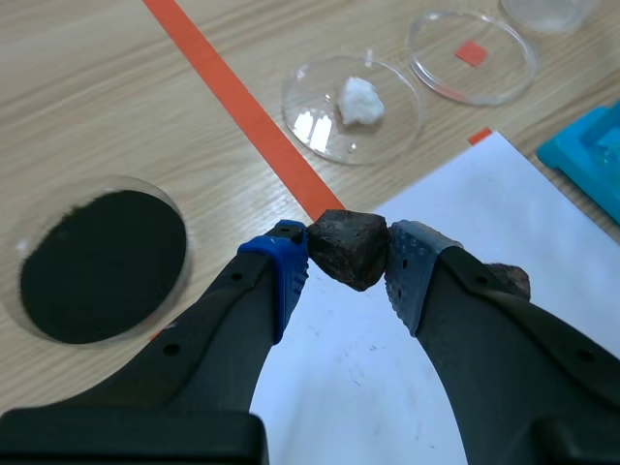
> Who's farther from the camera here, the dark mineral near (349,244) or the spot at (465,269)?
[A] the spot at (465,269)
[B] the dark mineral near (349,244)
B
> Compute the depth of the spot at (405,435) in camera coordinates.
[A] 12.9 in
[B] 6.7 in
B
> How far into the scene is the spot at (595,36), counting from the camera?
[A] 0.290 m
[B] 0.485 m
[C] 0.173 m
A
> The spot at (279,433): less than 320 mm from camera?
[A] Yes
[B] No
A
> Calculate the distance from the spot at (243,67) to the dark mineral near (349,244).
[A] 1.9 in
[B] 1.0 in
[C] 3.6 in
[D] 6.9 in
D
